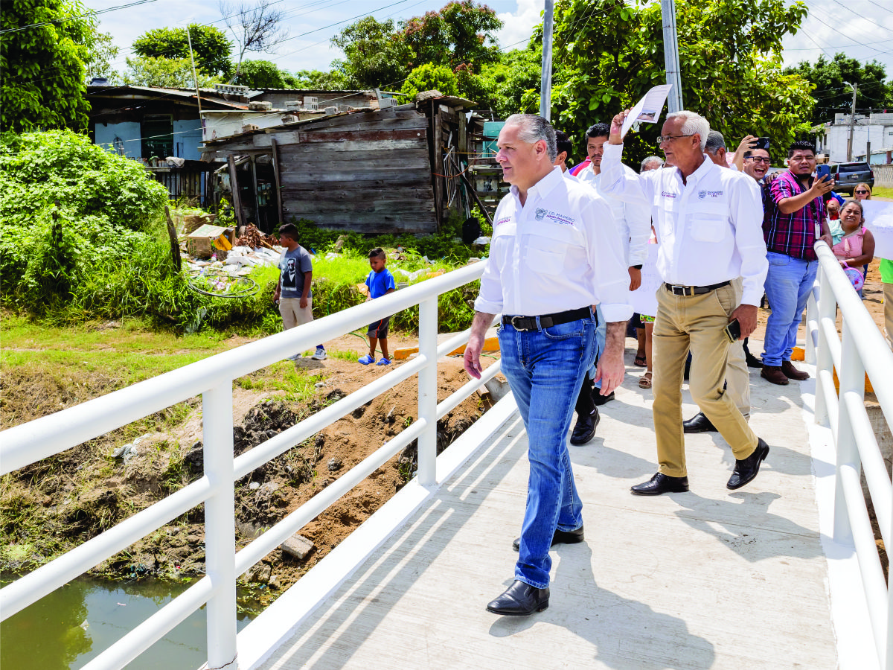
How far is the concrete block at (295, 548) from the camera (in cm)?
693.0
